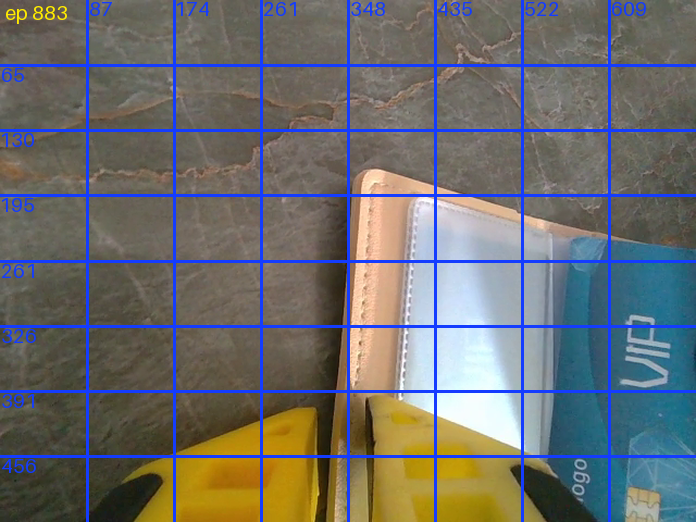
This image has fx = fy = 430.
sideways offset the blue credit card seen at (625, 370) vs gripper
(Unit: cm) right by 7.7 centimeters
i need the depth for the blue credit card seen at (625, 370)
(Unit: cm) around 11.7 centimeters
